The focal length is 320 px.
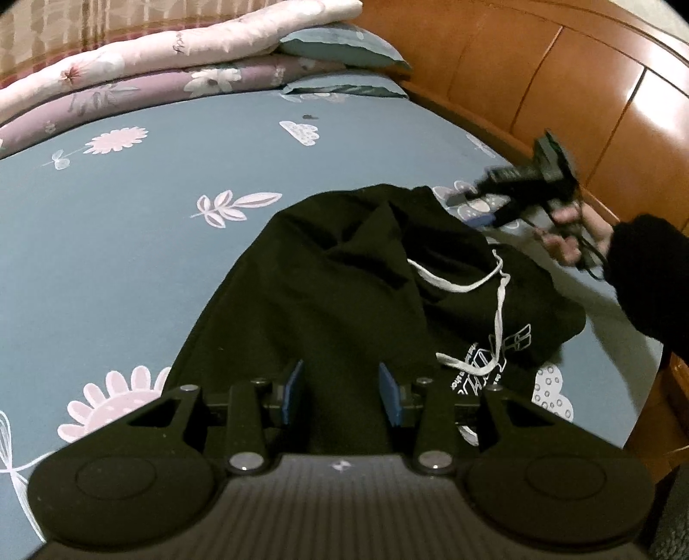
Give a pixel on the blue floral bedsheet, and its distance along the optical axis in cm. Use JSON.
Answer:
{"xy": [142, 241], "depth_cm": 32.8}

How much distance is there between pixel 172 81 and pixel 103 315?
0.74 meters

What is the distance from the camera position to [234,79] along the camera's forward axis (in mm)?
731

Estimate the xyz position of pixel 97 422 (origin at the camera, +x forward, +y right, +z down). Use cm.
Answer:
(19.1, -20.0, 10.8)

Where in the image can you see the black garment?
[345,280]

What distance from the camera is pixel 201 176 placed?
1.420 feet

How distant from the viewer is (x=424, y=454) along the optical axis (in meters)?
0.06

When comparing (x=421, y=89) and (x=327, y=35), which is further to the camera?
(x=421, y=89)

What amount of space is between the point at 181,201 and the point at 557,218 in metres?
0.49

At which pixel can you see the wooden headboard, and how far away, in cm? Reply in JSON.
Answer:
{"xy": [538, 73], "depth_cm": 57.2}

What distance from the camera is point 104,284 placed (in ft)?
0.91

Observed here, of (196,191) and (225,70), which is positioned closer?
(196,191)

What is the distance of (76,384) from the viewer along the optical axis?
20.4 centimetres

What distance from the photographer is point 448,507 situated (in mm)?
47

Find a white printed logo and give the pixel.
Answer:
(470,383)

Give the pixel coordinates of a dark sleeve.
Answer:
[650,276]

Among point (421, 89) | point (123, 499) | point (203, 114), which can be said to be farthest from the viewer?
point (421, 89)

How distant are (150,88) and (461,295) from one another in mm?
888

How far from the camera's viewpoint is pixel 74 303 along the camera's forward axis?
0.831 feet

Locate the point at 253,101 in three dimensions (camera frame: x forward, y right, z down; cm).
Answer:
(70.8, -22.8, -49.1)

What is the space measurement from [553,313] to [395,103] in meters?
0.88

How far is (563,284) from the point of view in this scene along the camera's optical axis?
41.9cm
